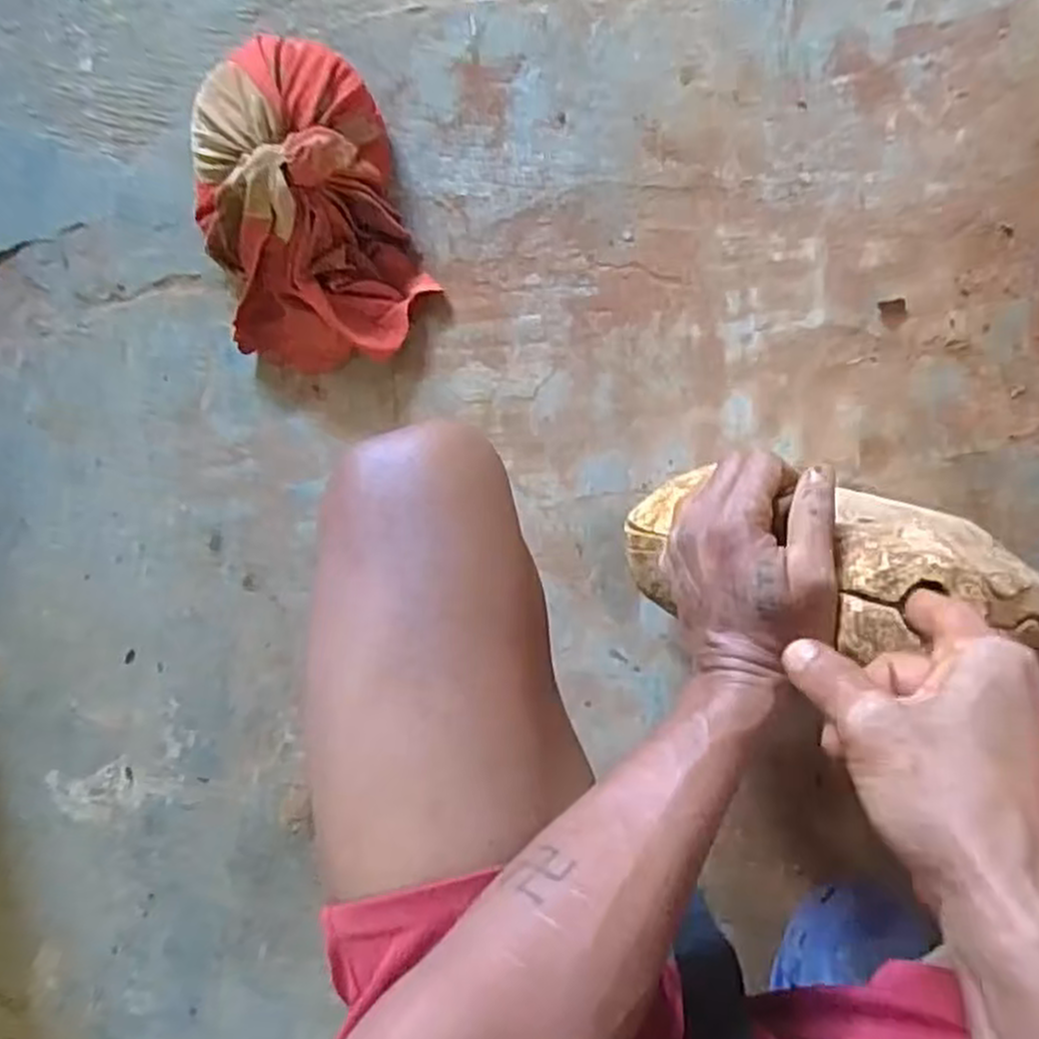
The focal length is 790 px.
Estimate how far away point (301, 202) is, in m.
0.610
